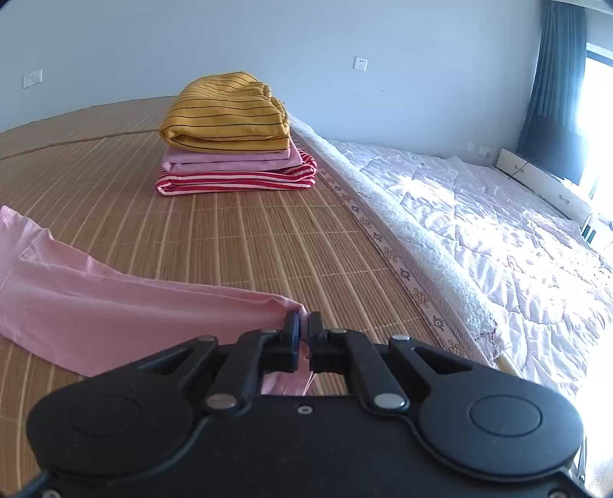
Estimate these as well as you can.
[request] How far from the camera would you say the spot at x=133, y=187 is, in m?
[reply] 0.352 m
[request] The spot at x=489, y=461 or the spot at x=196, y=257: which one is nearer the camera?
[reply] The spot at x=489, y=461
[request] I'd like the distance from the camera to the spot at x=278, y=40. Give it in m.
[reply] 1.292 m
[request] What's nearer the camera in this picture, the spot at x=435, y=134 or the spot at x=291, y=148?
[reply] The spot at x=291, y=148
